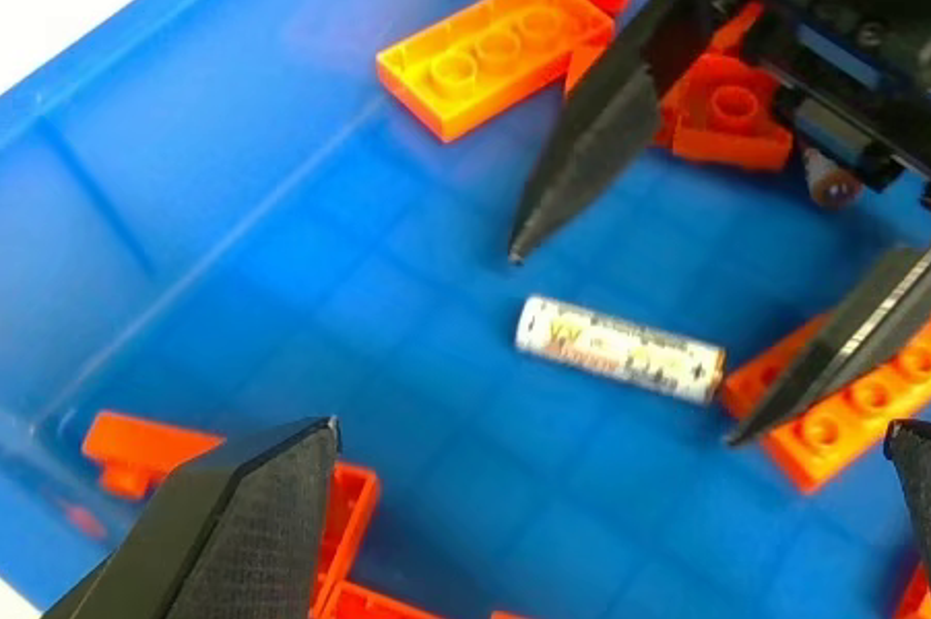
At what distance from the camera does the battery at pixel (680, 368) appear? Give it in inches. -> The battery at pixel (680, 368) is at a depth of 7.3 inches.
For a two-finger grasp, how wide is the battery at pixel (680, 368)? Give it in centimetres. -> The battery at pixel (680, 368) is approximately 1.3 centimetres in width.
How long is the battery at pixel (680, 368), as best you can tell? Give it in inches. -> The actual length of the battery at pixel (680, 368) is close to 1.9 inches.
